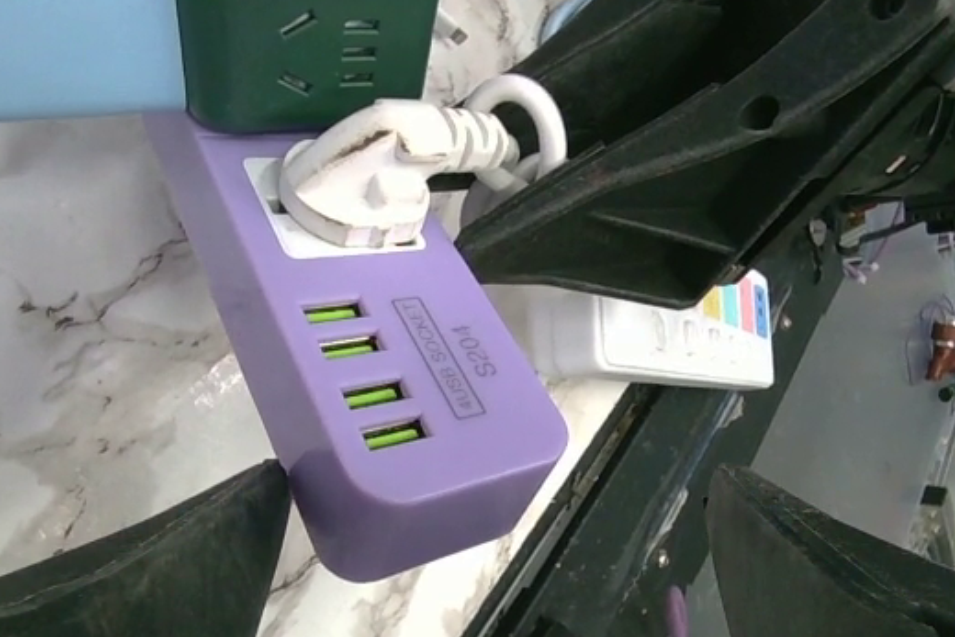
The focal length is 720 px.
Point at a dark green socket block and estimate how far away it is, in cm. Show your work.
Position in the image: (296, 33)
Opposite edges: (182, 40), (430, 40)
Span in pixels = 430 - 182 = 248 px
Real span ≈ 5.2 cm
Depth = focal length × real span / span in pixels = 720 × 5.2 / 248 = 15.1 cm
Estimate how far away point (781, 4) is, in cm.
18.2
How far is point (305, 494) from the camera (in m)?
0.14
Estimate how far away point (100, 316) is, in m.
0.22
